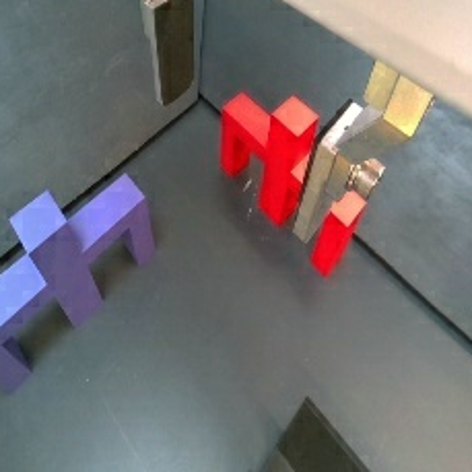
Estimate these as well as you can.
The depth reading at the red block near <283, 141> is 28.7 cm.
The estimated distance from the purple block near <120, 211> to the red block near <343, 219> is 18.9 cm.
